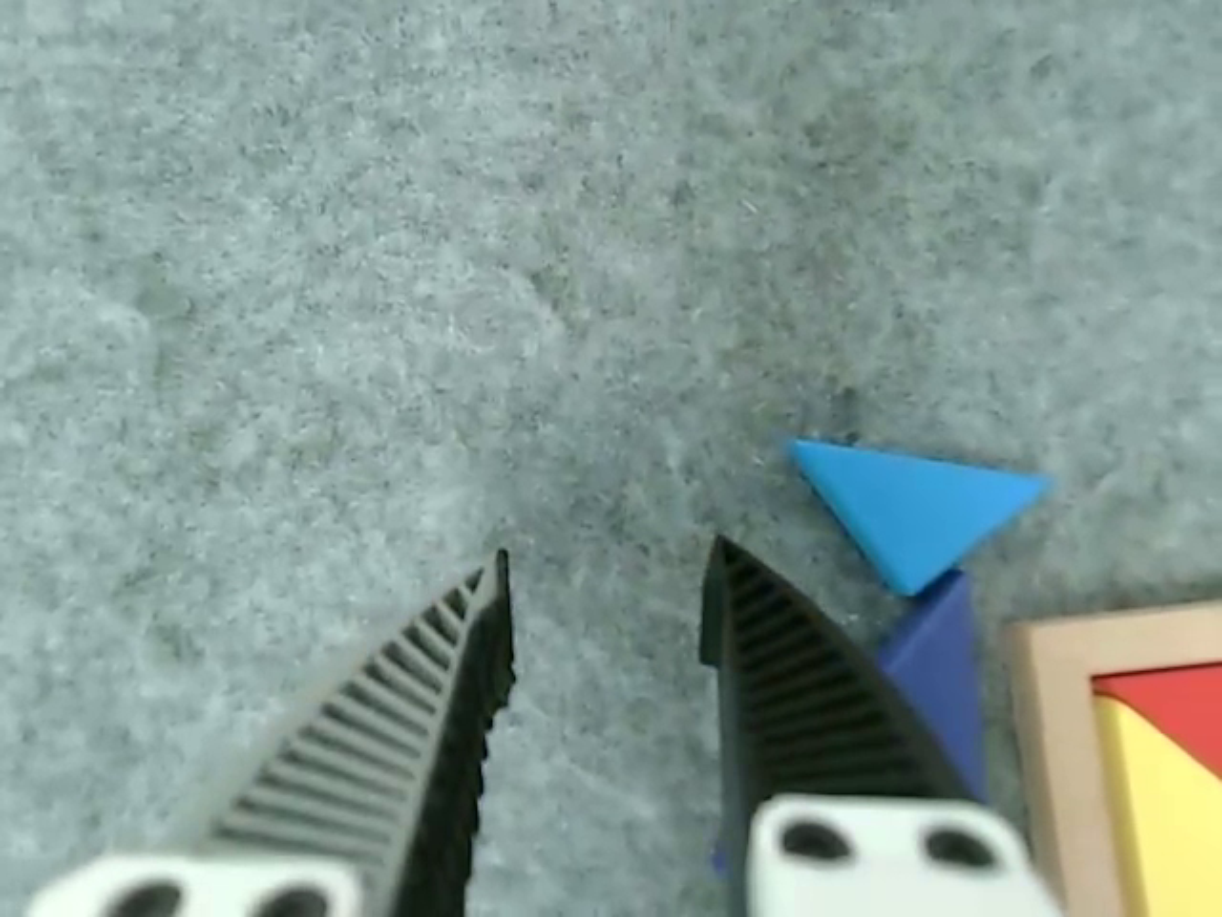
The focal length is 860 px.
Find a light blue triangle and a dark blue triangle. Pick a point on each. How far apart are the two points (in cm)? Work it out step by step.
Light blue triangle: pixel (913, 514), depth ~ 15.3 cm
Dark blue triangle: pixel (927, 658), depth ~ 14.8 cm
Difference across the image ~ 2.4 cm
Depth difference = 15.3 - 14.8 = 0.5 cm
Total distance = sqrt(difference across the image**2 + depth difference**2) = sqrt(2.4**2 + 0.5**2) = 2.5 cm
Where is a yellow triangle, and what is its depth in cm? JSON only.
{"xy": [1165, 797], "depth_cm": 15.1}
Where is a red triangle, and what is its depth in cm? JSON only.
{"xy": [1177, 698], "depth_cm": 15.3}
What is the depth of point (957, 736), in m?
0.15
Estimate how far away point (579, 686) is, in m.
0.15
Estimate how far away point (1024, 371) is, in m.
0.17
